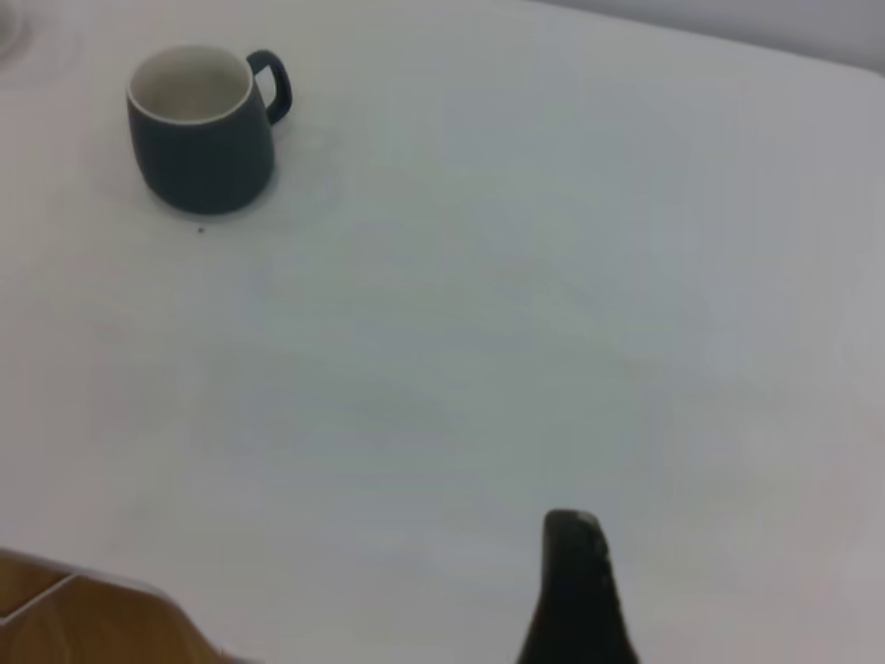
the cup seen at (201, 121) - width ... 0.091 m
